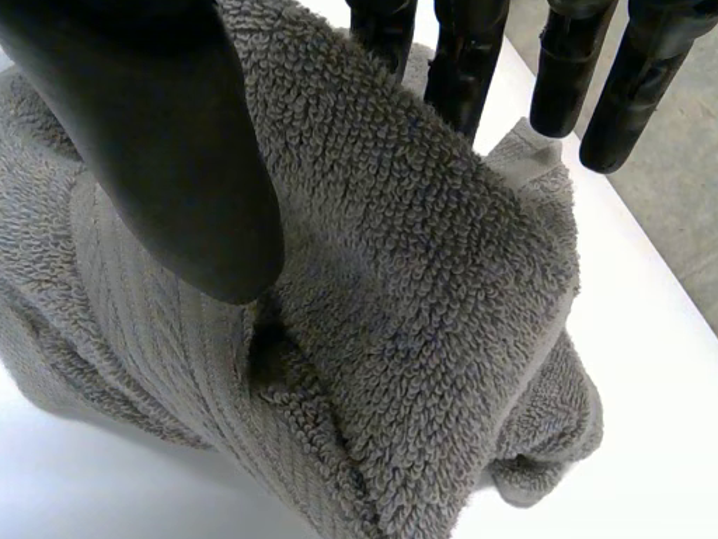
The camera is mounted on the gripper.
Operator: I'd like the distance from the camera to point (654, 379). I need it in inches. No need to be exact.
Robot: About 18 inches.
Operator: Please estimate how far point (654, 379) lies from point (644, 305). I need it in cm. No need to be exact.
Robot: About 10 centimeters.
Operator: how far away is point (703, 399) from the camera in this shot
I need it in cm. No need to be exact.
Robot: About 49 centimeters.
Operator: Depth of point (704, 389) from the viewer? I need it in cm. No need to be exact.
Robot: About 51 centimeters.
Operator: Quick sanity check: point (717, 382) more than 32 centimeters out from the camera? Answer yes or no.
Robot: Yes.
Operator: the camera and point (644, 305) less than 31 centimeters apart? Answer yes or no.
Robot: No.
